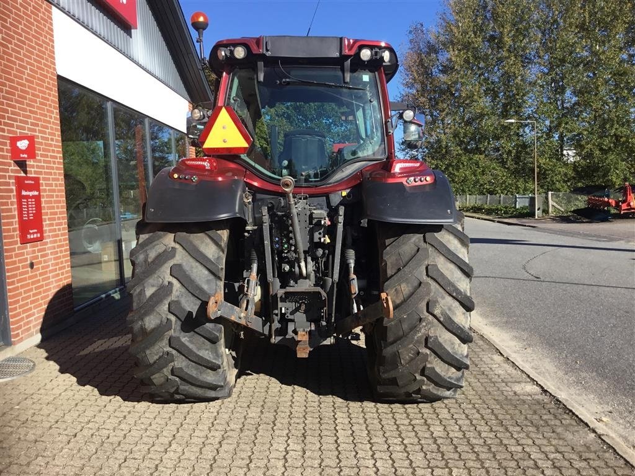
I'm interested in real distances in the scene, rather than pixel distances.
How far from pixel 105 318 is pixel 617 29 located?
34215 mm

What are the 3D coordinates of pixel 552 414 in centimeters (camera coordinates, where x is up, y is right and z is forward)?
(-118, 158, 353)

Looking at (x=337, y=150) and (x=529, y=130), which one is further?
(x=529, y=130)

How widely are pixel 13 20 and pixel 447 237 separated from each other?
485 cm

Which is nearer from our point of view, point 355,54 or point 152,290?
point 152,290

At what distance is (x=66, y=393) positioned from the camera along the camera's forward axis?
3.91m

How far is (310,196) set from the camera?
12.4 feet

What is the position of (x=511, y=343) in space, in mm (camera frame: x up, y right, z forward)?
(-1073, 1985, 5367)

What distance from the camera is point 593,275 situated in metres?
9.36

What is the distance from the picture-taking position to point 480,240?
16.2 m

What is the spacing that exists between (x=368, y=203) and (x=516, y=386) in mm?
1976

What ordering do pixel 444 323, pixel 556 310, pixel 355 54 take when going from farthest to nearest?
pixel 556 310 > pixel 355 54 > pixel 444 323

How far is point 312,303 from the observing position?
346cm

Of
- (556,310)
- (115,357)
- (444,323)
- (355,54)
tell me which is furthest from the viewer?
(556,310)

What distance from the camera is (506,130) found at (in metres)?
33.9

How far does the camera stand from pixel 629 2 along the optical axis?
3053 cm

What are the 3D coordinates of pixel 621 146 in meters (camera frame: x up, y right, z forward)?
(5.44, 18.09, 31.27)

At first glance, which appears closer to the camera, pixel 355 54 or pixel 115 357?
pixel 355 54

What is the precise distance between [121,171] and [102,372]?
4.69 m

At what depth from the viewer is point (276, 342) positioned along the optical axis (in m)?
3.47

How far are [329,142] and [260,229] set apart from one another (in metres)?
0.89

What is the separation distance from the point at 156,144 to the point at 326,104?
704cm

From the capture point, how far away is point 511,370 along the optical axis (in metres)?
4.46
